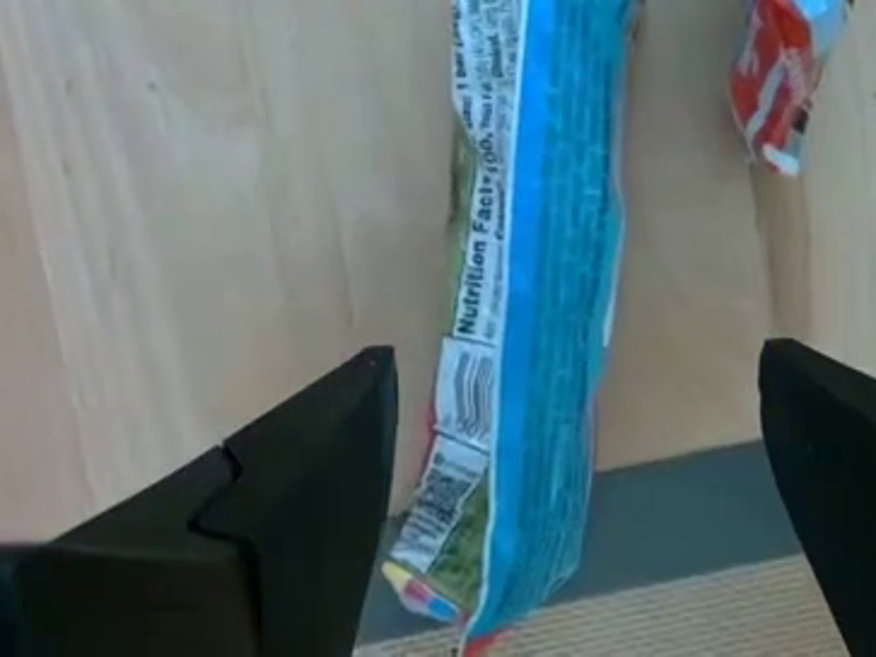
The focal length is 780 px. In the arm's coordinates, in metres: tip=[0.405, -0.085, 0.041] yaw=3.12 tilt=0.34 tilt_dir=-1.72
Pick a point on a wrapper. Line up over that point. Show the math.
Wrapper: at (527, 271)
Where the gripper would land: (555, 342)
Error right in the picture ≈ -0.005 m
Error up in the picture ≈ 0.012 m
Picture right, in the arm's axes = (cos(yaw), sin(yaw)) = (cos(3.12), sin(3.12)) = (-1.000, 0.022)
Picture up, in the arm's axes = (-sin(yaw), cos(yaw)) = (-0.022, -1.000)
Move = error right · picture right + error up · picture up = -0.005 · (-1.000, 0.022) + 0.012 · (-0.022, -1.000) = (0.005, -0.012) m
Target = tip + move = (0.405, -0.085) + (0.005, -0.012) = (0.410, -0.097) m
Length of the move = √(0.005² + (-0.012)²) = 0.013 m
Already lined up (within 0.02 m)? 0.013 < 0.02, so yes
